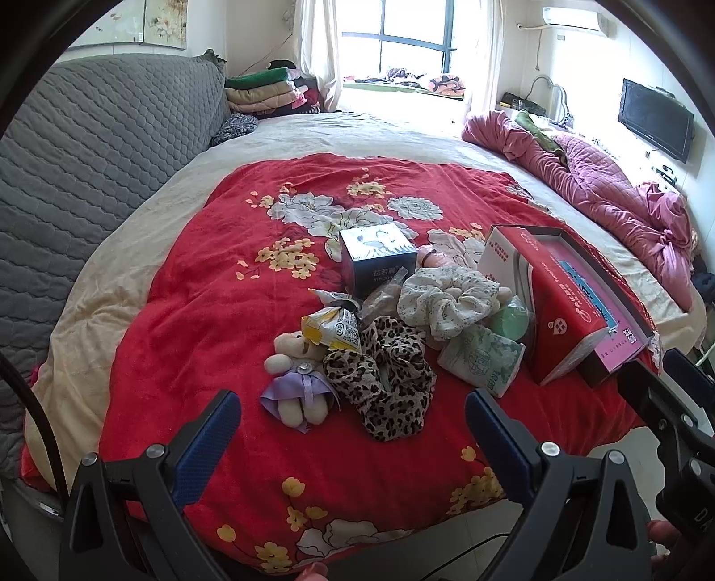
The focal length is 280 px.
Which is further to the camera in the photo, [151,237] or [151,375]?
[151,237]

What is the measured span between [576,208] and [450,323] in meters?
0.892

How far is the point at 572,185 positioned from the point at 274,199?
973mm

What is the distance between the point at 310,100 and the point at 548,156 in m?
1.939

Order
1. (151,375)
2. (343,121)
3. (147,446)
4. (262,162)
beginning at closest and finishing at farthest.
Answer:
(147,446)
(151,375)
(262,162)
(343,121)

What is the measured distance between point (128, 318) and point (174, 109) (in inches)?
38.61

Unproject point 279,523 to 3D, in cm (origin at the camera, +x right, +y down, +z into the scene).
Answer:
(-6.0, 16.6, 16.3)

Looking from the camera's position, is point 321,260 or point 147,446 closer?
point 147,446

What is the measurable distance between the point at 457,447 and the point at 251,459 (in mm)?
173

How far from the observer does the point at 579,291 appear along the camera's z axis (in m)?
0.229

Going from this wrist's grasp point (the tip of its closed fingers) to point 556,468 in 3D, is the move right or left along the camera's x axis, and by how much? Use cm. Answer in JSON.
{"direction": "right", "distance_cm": 5.7}

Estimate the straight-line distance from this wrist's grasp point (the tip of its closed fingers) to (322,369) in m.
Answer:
0.100

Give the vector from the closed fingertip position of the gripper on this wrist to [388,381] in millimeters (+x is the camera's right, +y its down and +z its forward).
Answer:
(27, 19, 82)

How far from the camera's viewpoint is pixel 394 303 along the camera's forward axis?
0.878 feet

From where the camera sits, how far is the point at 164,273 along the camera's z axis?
33.2 cm

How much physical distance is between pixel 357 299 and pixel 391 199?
0.313 meters

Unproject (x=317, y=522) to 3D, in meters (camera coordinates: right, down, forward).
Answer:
(-0.031, 0.175, 0.178)

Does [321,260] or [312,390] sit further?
[321,260]

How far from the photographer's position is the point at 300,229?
0.431m

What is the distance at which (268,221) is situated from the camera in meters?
0.455

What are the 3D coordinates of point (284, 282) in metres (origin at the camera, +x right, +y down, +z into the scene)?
(-0.088, -0.037, 0.335)

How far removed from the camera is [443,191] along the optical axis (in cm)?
57.1

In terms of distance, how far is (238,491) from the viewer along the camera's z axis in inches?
6.66

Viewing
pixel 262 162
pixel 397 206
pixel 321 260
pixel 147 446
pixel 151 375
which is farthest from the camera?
pixel 262 162

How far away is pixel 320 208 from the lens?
1.631 feet

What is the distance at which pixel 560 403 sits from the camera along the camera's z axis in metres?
0.231

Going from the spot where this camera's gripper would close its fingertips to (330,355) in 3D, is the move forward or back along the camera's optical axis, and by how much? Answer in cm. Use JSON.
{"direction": "forward", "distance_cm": 9.5}
